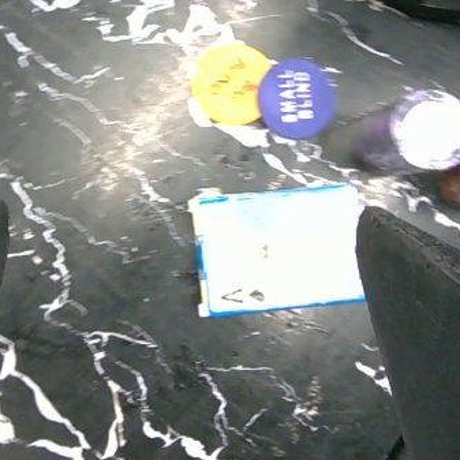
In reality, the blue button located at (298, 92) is 0.046 m wide.
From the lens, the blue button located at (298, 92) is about 0.350 m away.
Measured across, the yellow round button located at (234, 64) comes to 0.037 m.
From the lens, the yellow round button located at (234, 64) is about 0.354 m away.
